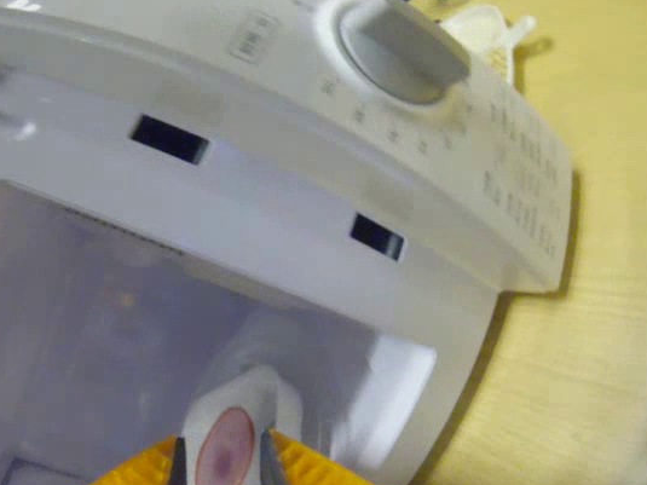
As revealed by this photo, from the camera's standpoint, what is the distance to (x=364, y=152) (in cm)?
10.6

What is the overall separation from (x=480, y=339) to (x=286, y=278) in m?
0.115

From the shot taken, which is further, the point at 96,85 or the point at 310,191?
the point at 310,191

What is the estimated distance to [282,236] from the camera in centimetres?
12.8

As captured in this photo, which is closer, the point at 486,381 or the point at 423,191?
the point at 423,191

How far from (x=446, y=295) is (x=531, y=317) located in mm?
52

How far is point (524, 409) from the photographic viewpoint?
0.141 m

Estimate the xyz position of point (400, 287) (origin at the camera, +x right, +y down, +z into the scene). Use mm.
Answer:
(32, 20, 154)

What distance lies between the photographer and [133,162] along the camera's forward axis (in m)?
0.101

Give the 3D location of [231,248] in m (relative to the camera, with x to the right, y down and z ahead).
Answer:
(-0.029, 0.002, 0.118)

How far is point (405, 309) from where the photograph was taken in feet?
0.511

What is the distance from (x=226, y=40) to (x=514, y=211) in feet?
0.394

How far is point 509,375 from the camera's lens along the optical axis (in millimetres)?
160

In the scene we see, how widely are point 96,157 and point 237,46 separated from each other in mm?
54

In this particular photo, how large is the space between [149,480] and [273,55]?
0.453ft

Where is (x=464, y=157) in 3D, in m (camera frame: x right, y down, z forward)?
(0.051, -0.033, 0.124)

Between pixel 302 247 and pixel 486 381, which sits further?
pixel 486 381

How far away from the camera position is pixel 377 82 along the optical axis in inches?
4.09

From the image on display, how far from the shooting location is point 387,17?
9.6cm

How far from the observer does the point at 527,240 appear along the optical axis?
5.70 inches

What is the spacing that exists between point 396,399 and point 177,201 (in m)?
0.139

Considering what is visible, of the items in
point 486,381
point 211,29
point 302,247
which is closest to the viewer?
point 211,29

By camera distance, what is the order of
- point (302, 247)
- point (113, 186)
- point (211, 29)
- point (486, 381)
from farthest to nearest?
1. point (486, 381)
2. point (302, 247)
3. point (113, 186)
4. point (211, 29)
